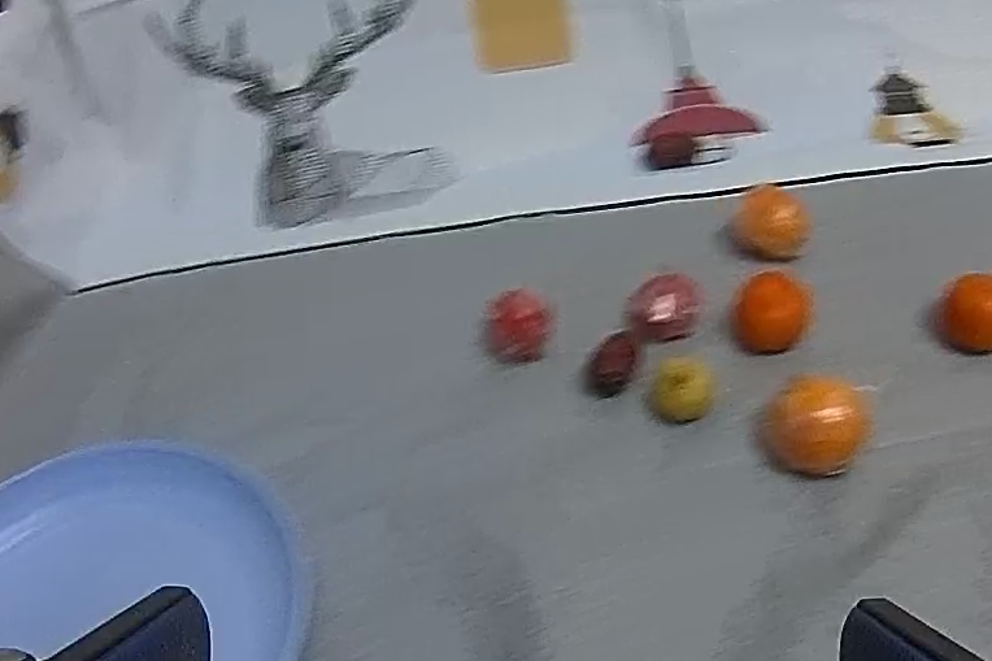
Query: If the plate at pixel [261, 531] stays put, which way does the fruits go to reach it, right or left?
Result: Left.
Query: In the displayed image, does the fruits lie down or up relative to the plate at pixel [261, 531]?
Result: Up.
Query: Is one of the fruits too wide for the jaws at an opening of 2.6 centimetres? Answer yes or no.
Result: Yes.
